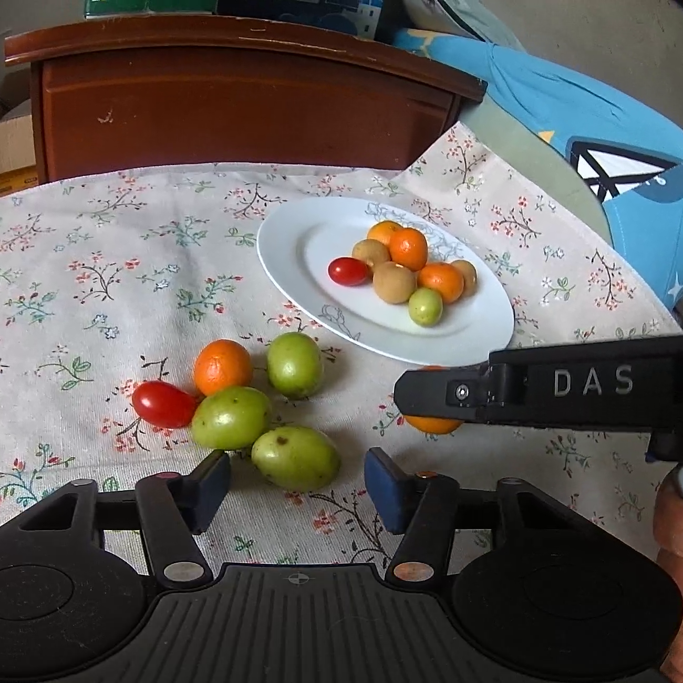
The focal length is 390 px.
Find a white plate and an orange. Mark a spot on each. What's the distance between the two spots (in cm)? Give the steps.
White plate: at (303, 236), depth ≈ 29.6 cm
Orange: at (224, 363), depth ≈ 17.7 cm
Difference across the image ≈ 10.6 cm
Depth difference = 29.6 - 17.7 = 11.9 cm
Straight-line distance = √(difference across the image² + depth difference²) = √(10.6² + 11.9²) = 15.9 cm
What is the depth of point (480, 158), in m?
0.360
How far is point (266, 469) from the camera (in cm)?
15.1
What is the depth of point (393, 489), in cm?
10.4
